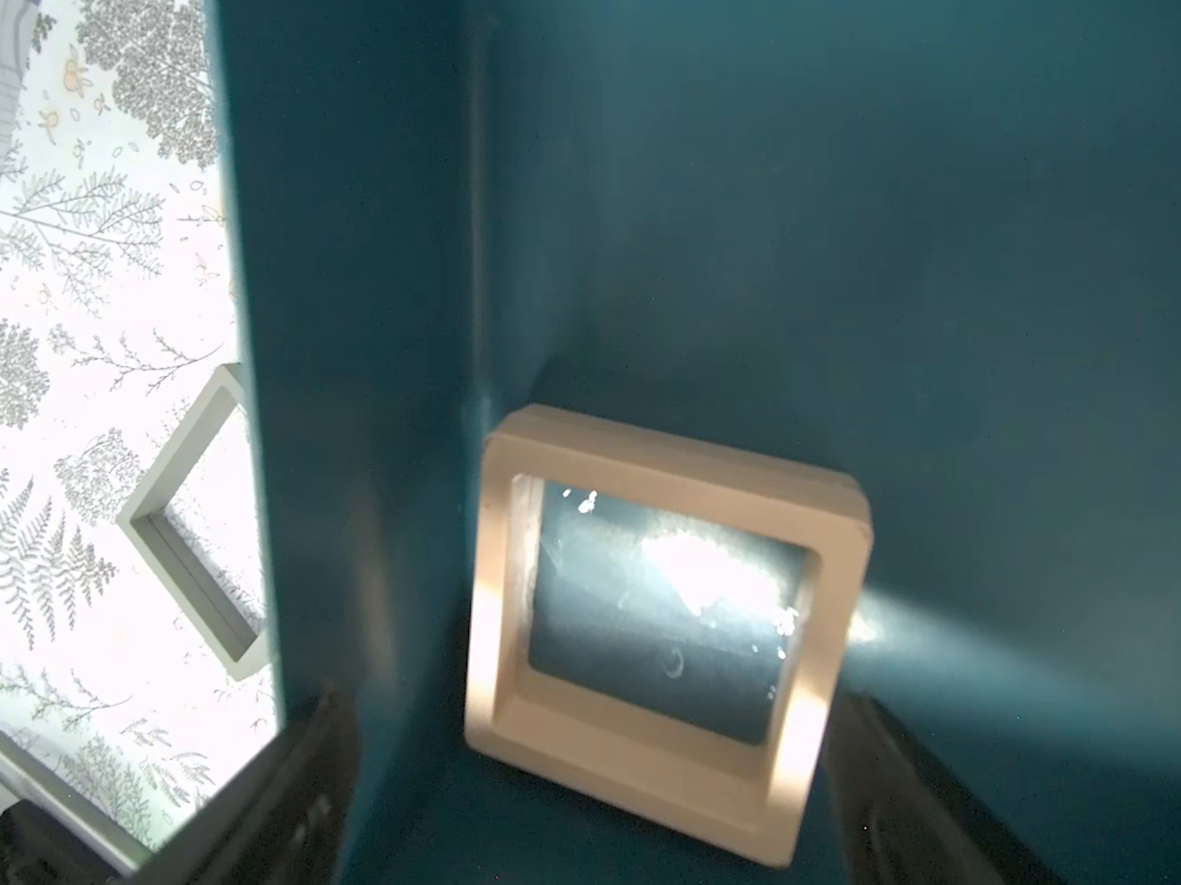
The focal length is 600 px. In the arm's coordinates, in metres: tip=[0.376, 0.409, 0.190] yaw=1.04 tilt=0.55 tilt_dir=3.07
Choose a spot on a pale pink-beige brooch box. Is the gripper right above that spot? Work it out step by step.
Pale pink-beige brooch box: at (662, 640)
Where the gripper would land: (637, 640)
Offset right in the image ≈ 0.005 m
Offset up in the image ≈ 0.001 m
Image right, in the arm's axes = (cos(yaw), sin(yaw)) = (cos(1.04), sin(1.04)) = (0.506, 0.862)
Image up, in the arm's axes = (-sin(yaw), cos(yaw)) = (-0.862, 0.506)
Move = offset right × image right + offset up × image up = 0.005 × (0.506, 0.862) + 0.001 × (-0.862, 0.506) = (0.002, 0.005) m
Target = tip + move = (0.376, 0.409) + (0.002, 0.005) = (0.378, 0.414) m
Length of the move = √(0.002² + 0.005²) = 0.005 m
Lined up (within 0.02 m)? 0.005 < 0.02, so yes
